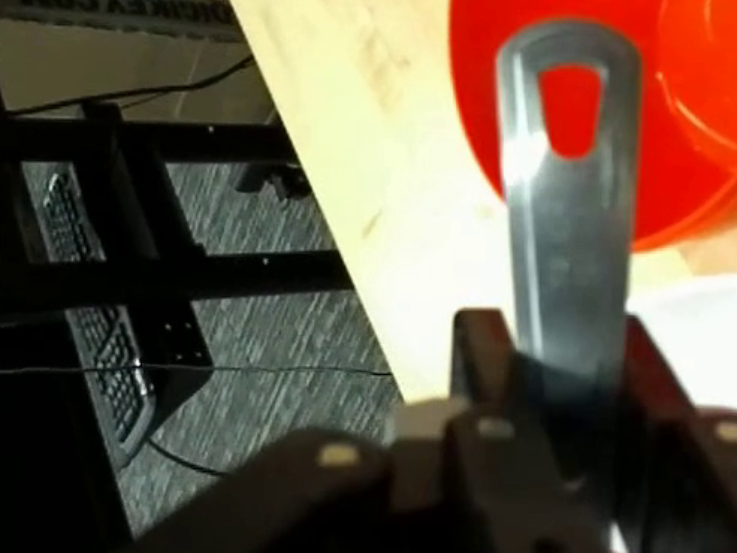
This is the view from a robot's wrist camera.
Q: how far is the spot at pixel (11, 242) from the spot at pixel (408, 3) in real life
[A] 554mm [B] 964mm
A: B
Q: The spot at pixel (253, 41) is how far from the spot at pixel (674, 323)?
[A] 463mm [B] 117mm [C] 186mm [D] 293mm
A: A
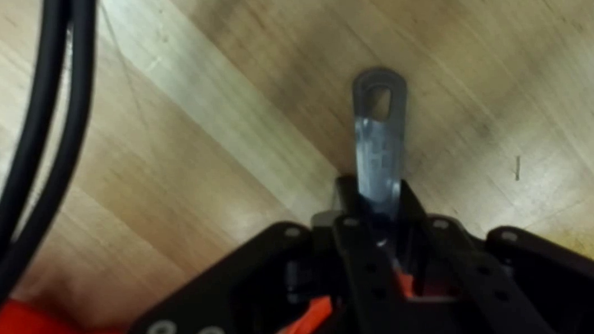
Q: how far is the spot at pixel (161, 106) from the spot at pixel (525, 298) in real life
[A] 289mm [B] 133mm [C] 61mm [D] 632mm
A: B
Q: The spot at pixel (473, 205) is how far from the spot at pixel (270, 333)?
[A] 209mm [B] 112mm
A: B
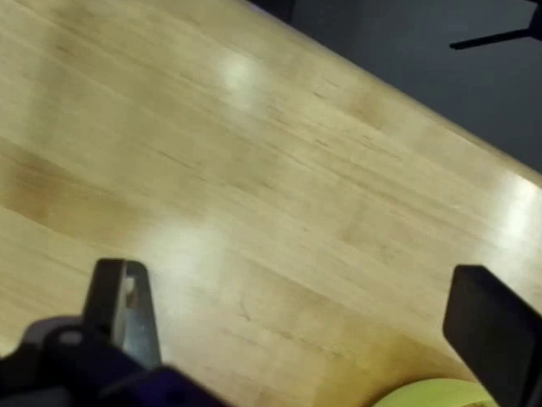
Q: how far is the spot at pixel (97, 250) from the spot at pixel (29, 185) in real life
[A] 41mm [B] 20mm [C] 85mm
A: A
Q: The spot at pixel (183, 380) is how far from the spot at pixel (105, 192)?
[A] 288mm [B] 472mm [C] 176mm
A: C
